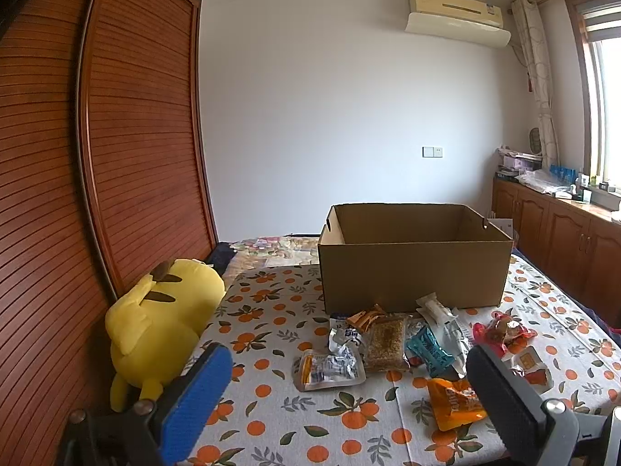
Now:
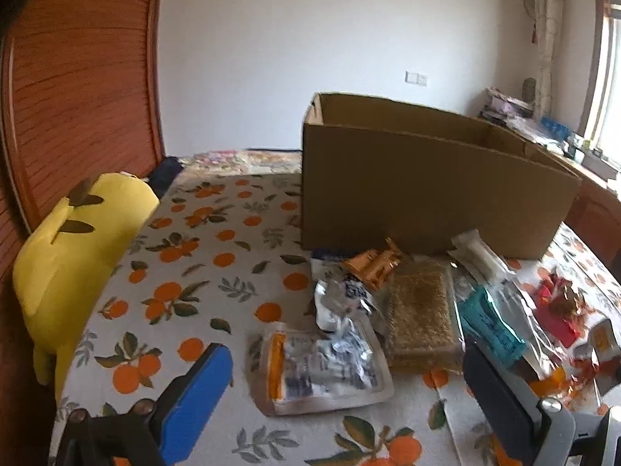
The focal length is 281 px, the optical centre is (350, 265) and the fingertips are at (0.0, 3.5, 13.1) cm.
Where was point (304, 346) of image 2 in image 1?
[322, 359]
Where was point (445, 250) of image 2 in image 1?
[415, 307]
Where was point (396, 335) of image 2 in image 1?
[370, 353]
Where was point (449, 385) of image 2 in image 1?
[401, 380]
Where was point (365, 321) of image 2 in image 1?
[354, 347]
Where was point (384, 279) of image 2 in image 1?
[369, 326]
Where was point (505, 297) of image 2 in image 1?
[448, 332]
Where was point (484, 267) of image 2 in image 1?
[433, 315]
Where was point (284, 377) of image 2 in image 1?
[311, 373]
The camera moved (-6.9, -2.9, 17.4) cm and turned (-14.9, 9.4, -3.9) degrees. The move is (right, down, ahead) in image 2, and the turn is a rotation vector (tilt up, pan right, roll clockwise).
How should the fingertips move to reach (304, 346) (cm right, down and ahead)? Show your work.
Same point in image 1: (322, 359)
Lens distortion: small
Corrected for the turn = (322, 359) rotated by (14.9, -9.4, 3.9) degrees = (273, 281)
Shift in y = 281 - 346 = -65 px
Pixels from centre = 281 - 265 = 16 px
Depth = (focal length * move down - pixels from centre * move ahead) / shift = (281 * (-2.9) - 16 * 17.4) / (-65) = (-814.9 - 278.4) / (-65) = -1093.3 / (-65) = 16.8 cm
Right of the camera ≈ -2.9 cm
Down from the camera ≈ 5.0 cm
From the fingertips = (right, down, depth) - fingertips = (-2.9, 5.0, 16.8) - (0.0, 3.5, 13.1) = (-2.9, 1.5, 3.7) cm
Is that point where the fingertips would close? no
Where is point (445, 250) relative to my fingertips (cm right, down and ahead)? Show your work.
Same point in image 1: (415, 307)
Lens distortion: small
Corrected for the turn = (415, 307) rotated by (14.9, -9.4, 3.9) degrees = (367, 236)
Shift in x = 367 - 445 = -78 px
Pixels from centre = 367 - 350 = 17 px
Depth = (focal length * move right - pixels from centre * move ahead) / shift = (281 * (-6.9) - 17 * 17.4) / (-78) = (-1938.9 - 295.8) / (-78) = -2234.7 / (-78) = 28.6 cm
Right of the camera ≈ 10.1 cm
Down from the camera ≈ -1.7 cm
From the fingertips = (right, down, depth) - fingertips = (10.1, -1.7, 28.6) - (0.0, 3.5, 13.1) = (10.1, -5.2, 15.5) cm
Is that point where the fingertips would close? no
